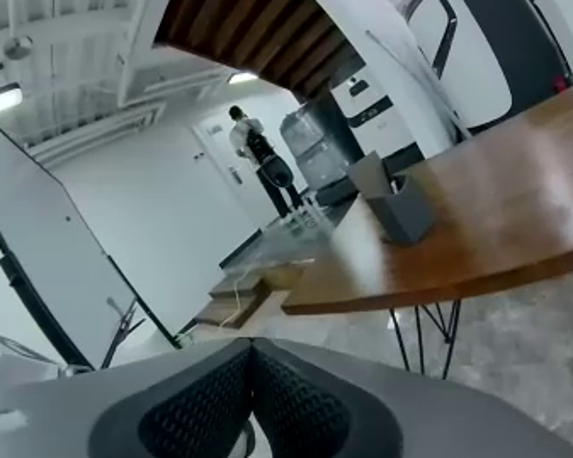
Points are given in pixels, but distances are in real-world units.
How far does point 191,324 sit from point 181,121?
9.138 ft

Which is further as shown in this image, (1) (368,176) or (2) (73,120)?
(2) (73,120)

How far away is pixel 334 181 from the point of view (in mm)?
2611

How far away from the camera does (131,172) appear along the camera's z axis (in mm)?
2782

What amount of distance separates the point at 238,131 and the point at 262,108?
5.109 feet

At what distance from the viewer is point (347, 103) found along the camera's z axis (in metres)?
2.01

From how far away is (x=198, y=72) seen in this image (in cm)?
284.8

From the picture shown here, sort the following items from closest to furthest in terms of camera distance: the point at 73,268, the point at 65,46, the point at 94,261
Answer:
1. the point at 73,268
2. the point at 94,261
3. the point at 65,46

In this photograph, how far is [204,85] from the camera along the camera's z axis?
11.215ft

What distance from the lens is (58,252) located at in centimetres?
62.7

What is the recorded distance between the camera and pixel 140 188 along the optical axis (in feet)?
9.24

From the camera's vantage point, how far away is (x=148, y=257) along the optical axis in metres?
2.72

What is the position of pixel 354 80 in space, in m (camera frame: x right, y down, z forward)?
(0.575, -1.179, 1.874)

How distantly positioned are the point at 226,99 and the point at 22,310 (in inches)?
161.90

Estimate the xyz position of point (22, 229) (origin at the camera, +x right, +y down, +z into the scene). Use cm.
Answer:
(-65.9, 1.5, 45.7)

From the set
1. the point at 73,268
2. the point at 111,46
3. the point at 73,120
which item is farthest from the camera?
the point at 73,120

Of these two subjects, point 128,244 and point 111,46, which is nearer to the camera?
point 111,46

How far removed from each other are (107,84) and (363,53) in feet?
8.48

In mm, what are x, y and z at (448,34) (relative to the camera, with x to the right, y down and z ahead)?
(898, -1003, 1062)

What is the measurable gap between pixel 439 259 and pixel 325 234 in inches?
72.78

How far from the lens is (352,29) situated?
3.667 feet

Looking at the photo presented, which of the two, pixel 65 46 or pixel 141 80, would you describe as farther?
pixel 141 80

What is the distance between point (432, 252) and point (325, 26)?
282.9 cm
